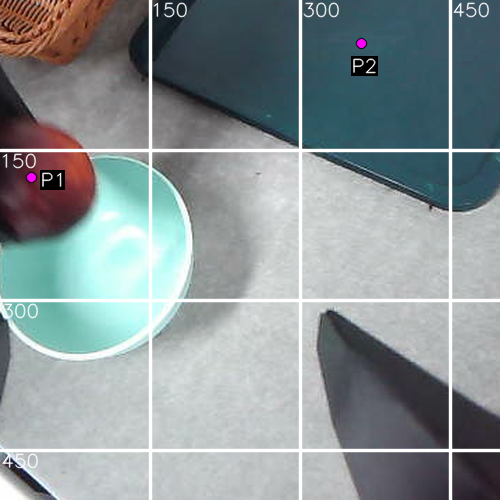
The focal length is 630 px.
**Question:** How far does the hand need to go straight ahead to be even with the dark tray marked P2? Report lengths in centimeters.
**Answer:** 31.8 centimeters

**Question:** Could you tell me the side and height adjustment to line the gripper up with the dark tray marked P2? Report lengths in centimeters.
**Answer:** right 13.2 centimeters, up 0.7 centimeters

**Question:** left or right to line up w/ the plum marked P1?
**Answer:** left

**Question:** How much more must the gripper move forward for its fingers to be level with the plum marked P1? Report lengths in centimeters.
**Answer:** 14.1 centimeters

